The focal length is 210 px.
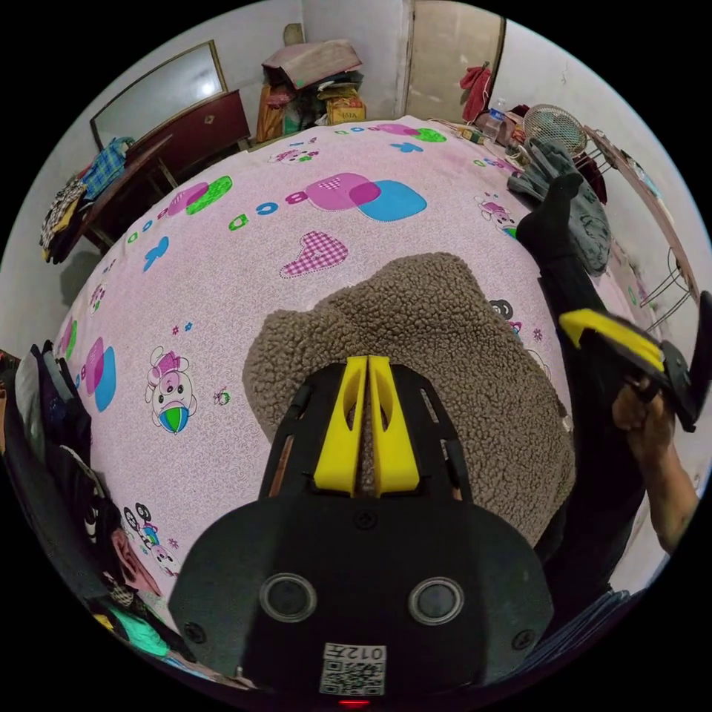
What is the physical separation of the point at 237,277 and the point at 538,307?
47.5 cm

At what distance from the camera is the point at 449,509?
4.8 centimetres

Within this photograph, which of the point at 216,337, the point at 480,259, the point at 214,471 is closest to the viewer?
the point at 214,471

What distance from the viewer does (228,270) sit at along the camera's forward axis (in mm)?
263

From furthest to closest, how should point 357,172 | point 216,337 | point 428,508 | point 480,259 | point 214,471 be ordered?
point 357,172 > point 480,259 > point 216,337 > point 214,471 > point 428,508

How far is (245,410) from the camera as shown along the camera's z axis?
0.22 meters

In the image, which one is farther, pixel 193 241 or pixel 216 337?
pixel 193 241

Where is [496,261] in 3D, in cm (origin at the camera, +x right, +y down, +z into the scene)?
(23.1, -16.5, 27.8)

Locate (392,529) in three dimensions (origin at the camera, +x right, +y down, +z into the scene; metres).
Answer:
(0.009, 0.045, 0.044)

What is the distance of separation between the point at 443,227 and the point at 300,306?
268mm

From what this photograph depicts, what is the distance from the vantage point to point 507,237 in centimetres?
29.5

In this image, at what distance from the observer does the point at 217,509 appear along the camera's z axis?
190 mm

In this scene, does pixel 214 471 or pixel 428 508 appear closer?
pixel 428 508

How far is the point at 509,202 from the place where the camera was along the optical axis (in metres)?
0.33

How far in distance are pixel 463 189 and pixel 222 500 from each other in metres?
0.69

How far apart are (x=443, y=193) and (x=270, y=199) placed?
0.34 meters

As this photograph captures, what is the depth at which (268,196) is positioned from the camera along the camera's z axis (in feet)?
0.99

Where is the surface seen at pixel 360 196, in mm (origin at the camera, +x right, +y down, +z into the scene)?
(6, -291, 302)

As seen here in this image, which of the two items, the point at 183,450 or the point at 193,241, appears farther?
the point at 193,241

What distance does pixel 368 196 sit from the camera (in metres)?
0.30

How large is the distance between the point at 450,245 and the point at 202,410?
42.5 cm

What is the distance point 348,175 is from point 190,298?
1.215ft

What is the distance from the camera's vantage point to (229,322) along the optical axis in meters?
0.24
